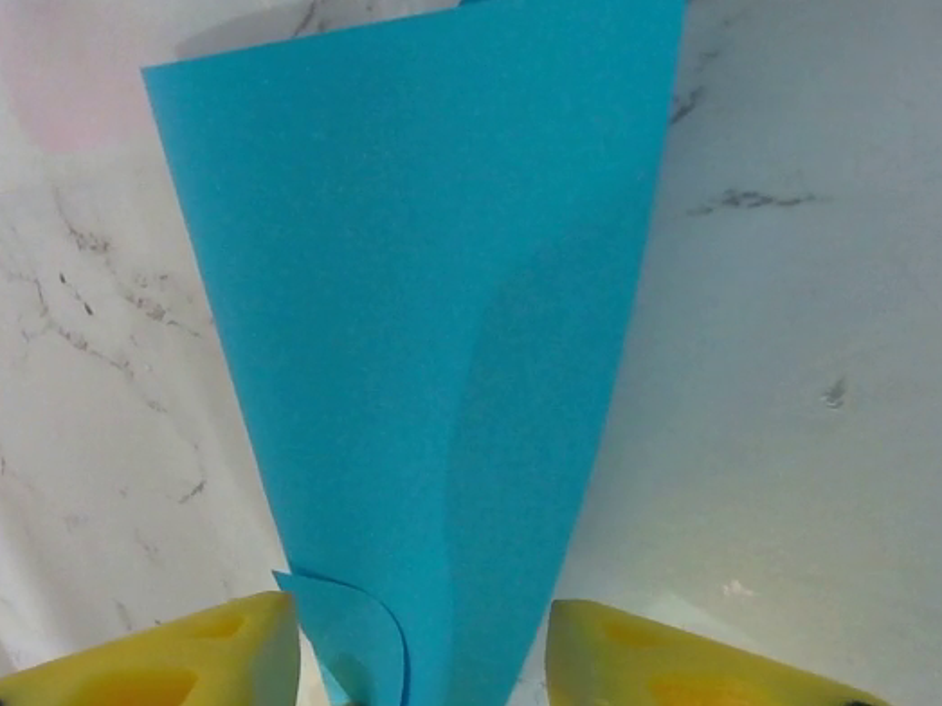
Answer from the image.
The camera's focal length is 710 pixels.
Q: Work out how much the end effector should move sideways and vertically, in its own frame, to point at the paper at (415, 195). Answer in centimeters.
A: 0.2 cm left, 5.3 cm up
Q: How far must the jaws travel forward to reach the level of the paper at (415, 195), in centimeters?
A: 2.0 cm
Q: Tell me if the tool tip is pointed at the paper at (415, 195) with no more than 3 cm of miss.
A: No
